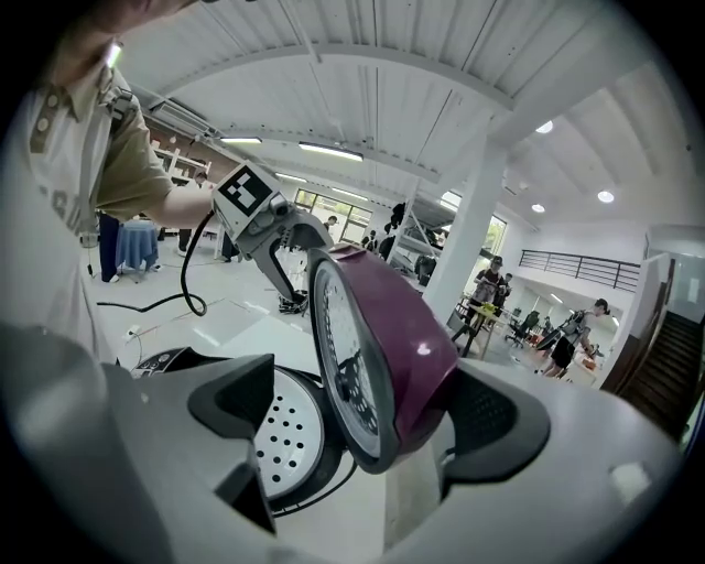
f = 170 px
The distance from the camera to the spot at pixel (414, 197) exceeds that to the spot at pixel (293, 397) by 1.16 m.
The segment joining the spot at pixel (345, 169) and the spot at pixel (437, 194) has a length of 2.37 m.
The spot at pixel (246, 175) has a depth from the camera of 0.16 m.
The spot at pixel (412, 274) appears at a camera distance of 2.05 m.
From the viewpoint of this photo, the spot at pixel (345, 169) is 3.74 m away.
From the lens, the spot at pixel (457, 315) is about 1.37 m away.
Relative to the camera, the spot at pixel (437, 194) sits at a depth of 2.80 m.
